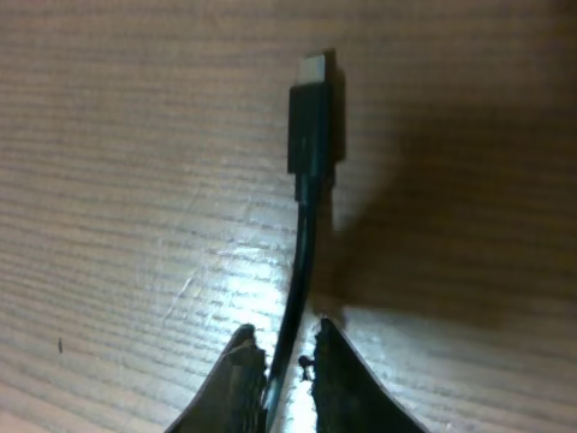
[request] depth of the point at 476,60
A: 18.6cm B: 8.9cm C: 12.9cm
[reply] B
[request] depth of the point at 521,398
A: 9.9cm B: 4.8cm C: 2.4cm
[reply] A
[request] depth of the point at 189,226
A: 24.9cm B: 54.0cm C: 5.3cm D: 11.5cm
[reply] D
